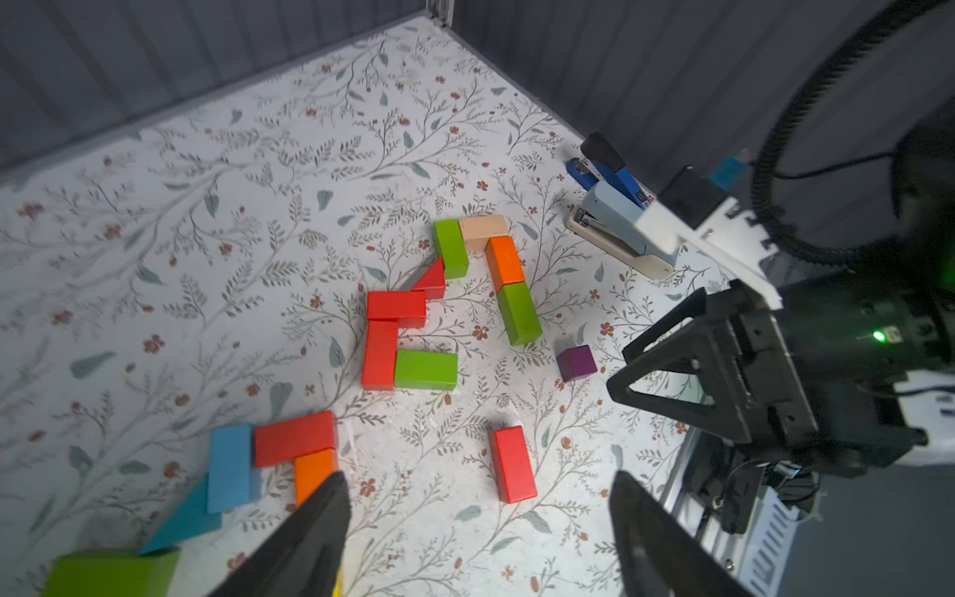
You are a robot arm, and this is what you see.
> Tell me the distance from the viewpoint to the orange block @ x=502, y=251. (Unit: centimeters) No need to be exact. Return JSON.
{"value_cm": 40}
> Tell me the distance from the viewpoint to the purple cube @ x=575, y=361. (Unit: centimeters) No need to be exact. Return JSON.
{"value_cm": 36}
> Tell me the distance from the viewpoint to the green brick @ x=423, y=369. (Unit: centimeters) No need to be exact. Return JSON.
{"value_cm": 32}
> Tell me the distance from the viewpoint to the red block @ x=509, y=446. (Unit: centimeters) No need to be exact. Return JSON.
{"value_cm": 31}
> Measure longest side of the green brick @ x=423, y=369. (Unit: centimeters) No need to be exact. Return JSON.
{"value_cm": 6}
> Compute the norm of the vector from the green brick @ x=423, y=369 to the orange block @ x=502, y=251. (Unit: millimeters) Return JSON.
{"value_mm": 163}
